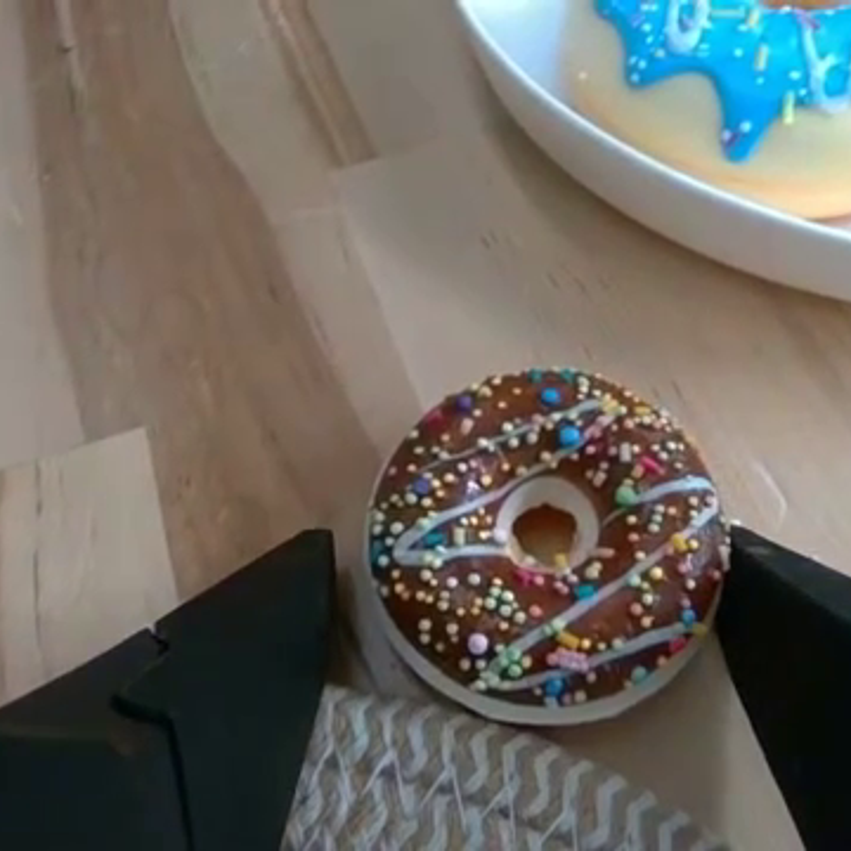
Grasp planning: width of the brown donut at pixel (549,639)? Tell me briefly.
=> Around 1.8 in across.
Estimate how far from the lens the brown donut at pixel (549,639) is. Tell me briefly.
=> Approximately 3.6 in.
